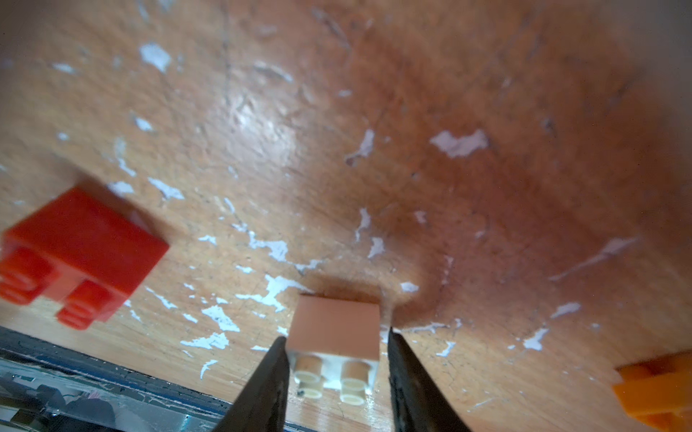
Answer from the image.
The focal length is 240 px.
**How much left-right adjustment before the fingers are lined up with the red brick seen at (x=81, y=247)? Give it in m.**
Left: 0.075m

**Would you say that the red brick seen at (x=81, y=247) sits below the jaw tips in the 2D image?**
No

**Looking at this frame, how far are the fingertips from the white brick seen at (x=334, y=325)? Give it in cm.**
1.7cm

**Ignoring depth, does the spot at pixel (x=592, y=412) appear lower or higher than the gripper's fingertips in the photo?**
Lower

